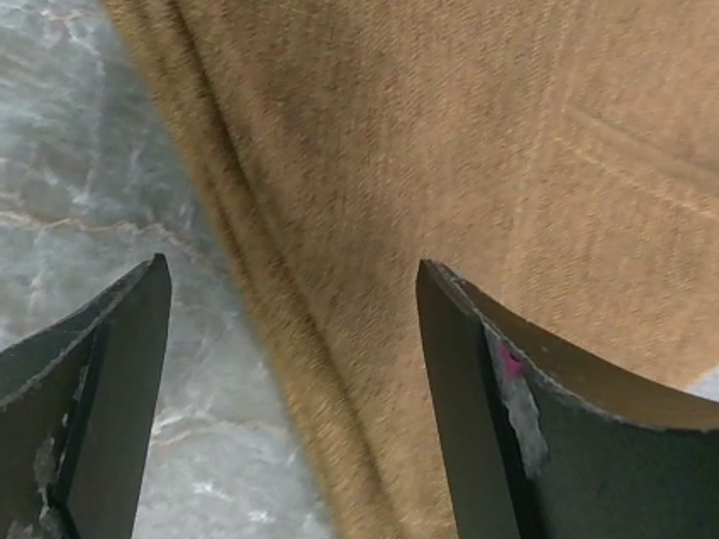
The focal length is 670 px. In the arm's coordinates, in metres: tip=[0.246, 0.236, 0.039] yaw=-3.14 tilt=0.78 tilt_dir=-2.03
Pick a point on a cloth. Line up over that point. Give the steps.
Cloth: at (509, 29)
Going straight down, the gripper lands at: (253, 249)
Offset right in the picture ~ 0.079 m
Offset up in the picture ~ 0.057 m
Picture right, in the arm's axes = (cos(yaw), sin(yaw)) = (cos(-3.14), sin(-3.14)) = (-1.000, -0.002)
Picture up, in the arm's axes = (-sin(yaw), cos(yaw)) = (0.002, -1.000)
Move = offset right * picture right + offset up * picture up = 0.079 * (-1.000, -0.002) + 0.057 * (0.002, -1.000) = (-0.079, -0.057) m
New position = tip + move = (0.246, 0.236) + (-0.079, -0.057) = (0.167, 0.179) m
Length of the move = sqrt((-0.079)**2 + (-0.057)**2) = 0.097 m
Lined up before moving (within 0.02 m)? 0.097 >= 0.02, so no
